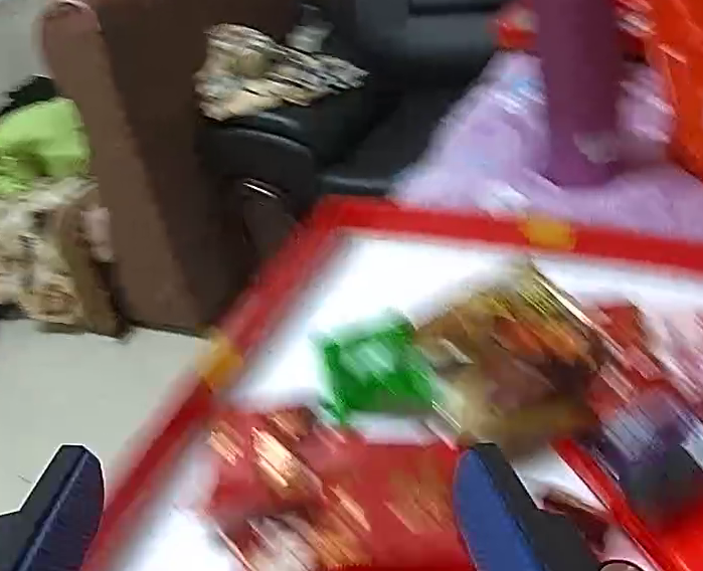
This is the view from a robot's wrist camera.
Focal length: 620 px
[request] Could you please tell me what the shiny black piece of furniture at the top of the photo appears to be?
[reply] A black chair or sofa
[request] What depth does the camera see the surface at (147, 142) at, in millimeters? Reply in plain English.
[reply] 1253 millimetres or so.
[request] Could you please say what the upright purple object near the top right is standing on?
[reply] It is standing on a light purple patterned cloth or cover.
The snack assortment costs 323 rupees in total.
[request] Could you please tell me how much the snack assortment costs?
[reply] The snack assortment costs 323 rupees.
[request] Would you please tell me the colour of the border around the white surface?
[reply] The border is red with some yellow patches.
